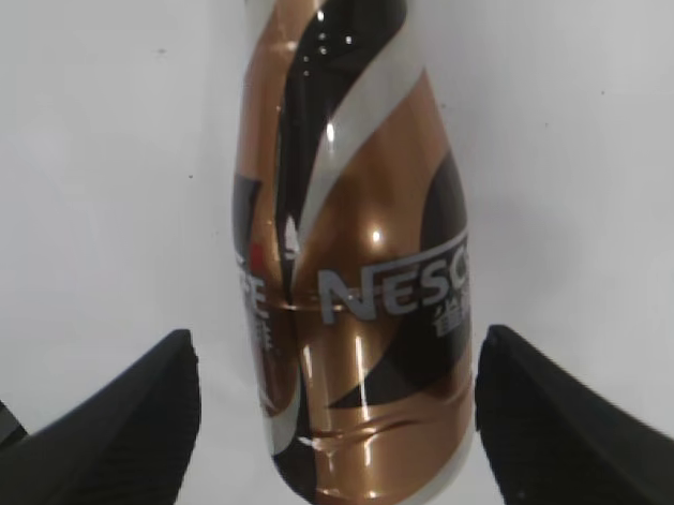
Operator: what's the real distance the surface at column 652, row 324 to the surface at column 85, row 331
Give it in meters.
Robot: 0.188 m.
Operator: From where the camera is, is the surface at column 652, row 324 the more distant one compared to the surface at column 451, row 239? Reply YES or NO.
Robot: YES.
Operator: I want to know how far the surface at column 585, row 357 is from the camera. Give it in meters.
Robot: 0.179 m.
